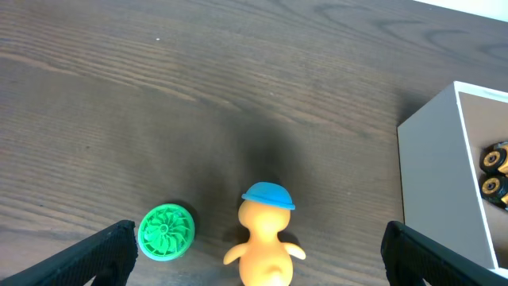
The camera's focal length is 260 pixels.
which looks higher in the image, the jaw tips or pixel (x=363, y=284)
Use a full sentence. The jaw tips are higher in the image.
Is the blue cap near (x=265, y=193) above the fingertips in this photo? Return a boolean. True.
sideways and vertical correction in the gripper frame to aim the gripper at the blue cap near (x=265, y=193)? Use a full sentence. The sideways and vertical offset from the gripper's axis to the blue cap near (x=265, y=193) is 1.0 centimetres right and 8.1 centimetres down.
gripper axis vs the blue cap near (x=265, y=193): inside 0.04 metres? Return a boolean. false
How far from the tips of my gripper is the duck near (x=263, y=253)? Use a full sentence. Distance from the claw tips to the duck near (x=263, y=253) is estimated at 14.8 centimetres.
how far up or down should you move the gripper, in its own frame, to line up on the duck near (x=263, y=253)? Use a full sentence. For the arm to point straight at the duck near (x=263, y=253), its up/down shift in the end effector's frame is 11.6 centimetres down.
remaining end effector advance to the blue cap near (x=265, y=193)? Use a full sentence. Along the tool axis, the blue cap near (x=265, y=193) sits beyond the tool tip by 13.2 centimetres.
